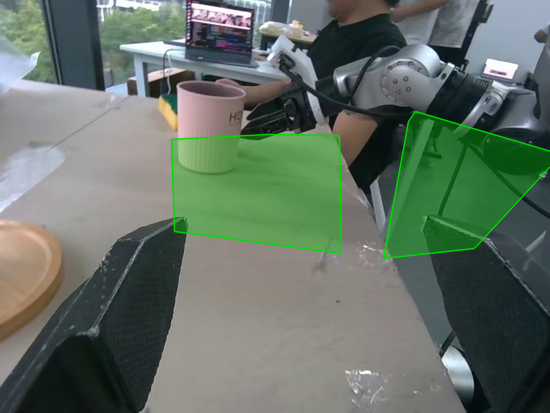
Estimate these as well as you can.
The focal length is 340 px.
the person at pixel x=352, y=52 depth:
871 mm
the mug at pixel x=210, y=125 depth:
364 mm
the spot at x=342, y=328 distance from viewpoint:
234 mm
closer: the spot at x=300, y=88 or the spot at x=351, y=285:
the spot at x=351, y=285
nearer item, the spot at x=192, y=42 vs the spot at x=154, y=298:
the spot at x=154, y=298
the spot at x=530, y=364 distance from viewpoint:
62 mm
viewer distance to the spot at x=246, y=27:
1383 mm
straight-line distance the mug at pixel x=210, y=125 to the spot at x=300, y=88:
120 mm
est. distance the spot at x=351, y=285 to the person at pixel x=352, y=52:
766 mm
